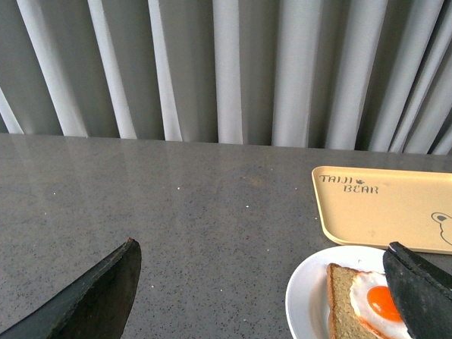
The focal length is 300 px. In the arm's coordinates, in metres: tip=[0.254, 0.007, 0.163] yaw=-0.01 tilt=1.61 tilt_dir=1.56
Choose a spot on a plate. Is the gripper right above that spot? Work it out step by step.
Plate: at (306, 297)
Going straight down, the gripper lands: below the image
Gap right in the image: about 0.079 m
Gap up in the image: about 0.160 m
Image right, in the arm's axes = (cos(yaw), sin(yaw)) = (cos(-0.01), sin(-0.01)) = (1.000, -0.010)
Image up, in the arm's axes = (-sin(yaw), cos(yaw)) = (0.010, 1.000)
Move = gap right * image right + gap up * image up = 0.079 * (1.000, -0.010) + 0.160 * (0.010, 1.000) = (0.081, 0.159) m
New position = tip + move = (0.254, 0.007) + (0.081, 0.159) = (0.335, 0.166) m
Length of the move = sqrt(0.081^2 + 0.159^2) = 0.178 m
Lined up (within 0.02 m)? 0.178 >= 0.02, so no
